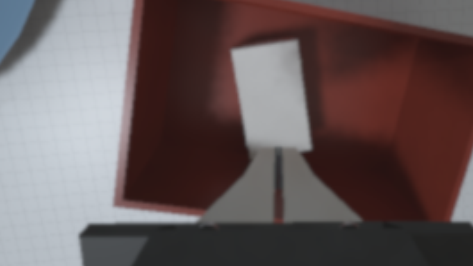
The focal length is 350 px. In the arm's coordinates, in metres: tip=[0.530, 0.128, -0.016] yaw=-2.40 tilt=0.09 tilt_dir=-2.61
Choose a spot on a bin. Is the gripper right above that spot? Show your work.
Bin: at (357, 100)
Where the gripper would land: (271, 120)
Error right in the image ≈ 0.062 m
Error up in the image ≈ 0.004 m
Image right, in the arm's axes = (cos(yaw), sin(yaw)) = (cos(-2.40), sin(-2.40)) = (-0.737, -0.675)
Image up, in the arm's axes = (-sin(yaw), cos(yaw)) = (0.675, -0.737)
Move = error right × image right + error up × image up = 0.062 × (-0.737, -0.675) + 0.004 × (0.675, -0.737) = (-0.043, -0.045) m
New position = tip + move = (0.530, 0.128) + (-0.043, -0.045) = (0.487, 0.083) m
Distance to move = √((-0.043)² + (-0.045)²) = 0.062 m
Lined up (within 0.02 m)? 0.062 ≥ 0.02, so no
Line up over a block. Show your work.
Block: at (272, 95)
Where the gripper would land: (271, 120)
Error right in the image ≈ 0.000 m
Error up in the image ≈ 0.015 m
Image right, in the arm's axes = (cos(yaw), sin(yaw)) = (cos(-2.40), sin(-2.40)) = (-0.737, -0.675)
Image up, in the arm's axes = (-sin(yaw), cos(yaw)) = (0.675, -0.737)
Move = error right × image right + error up × image up = 0.000 × (-0.737, -0.675) + 0.015 × (0.675, -0.737) = (0.010, -0.011) m
New position = tip + move = (0.530, 0.128) + (0.010, -0.011) = (0.540, 0.117) m
Distance to move = √(0.010² + (-0.011)²) = 0.015 m
Lined up before moving (within 0.02 m)? 0.015 < 0.02, so yes
